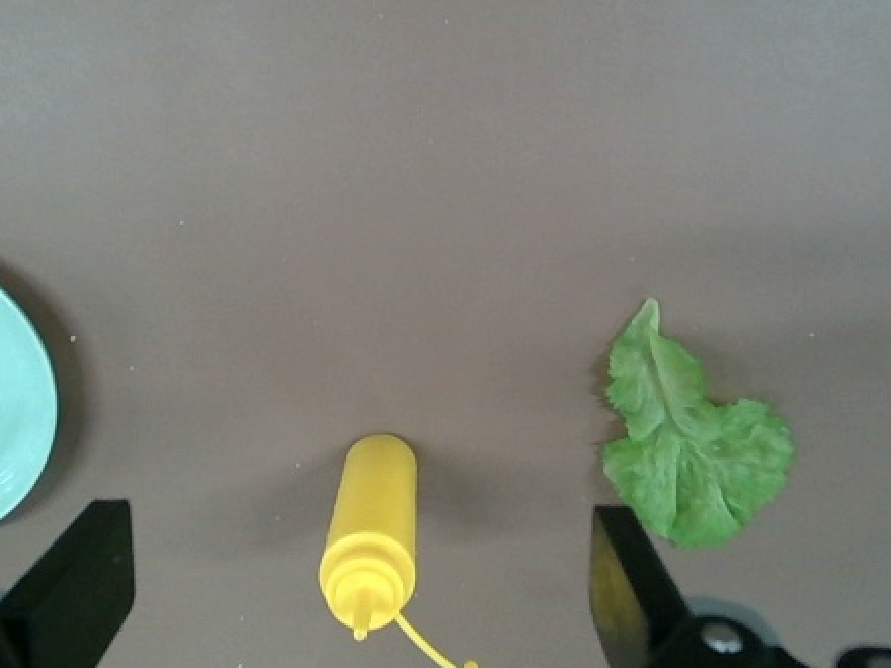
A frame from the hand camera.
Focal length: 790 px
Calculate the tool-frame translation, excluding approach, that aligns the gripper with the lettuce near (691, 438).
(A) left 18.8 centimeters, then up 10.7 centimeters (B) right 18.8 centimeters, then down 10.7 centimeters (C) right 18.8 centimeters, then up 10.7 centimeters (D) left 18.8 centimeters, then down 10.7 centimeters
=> (B) right 18.8 centimeters, then down 10.7 centimeters
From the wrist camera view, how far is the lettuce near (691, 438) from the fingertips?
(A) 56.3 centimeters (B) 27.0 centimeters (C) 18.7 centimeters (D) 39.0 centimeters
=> (D) 39.0 centimeters
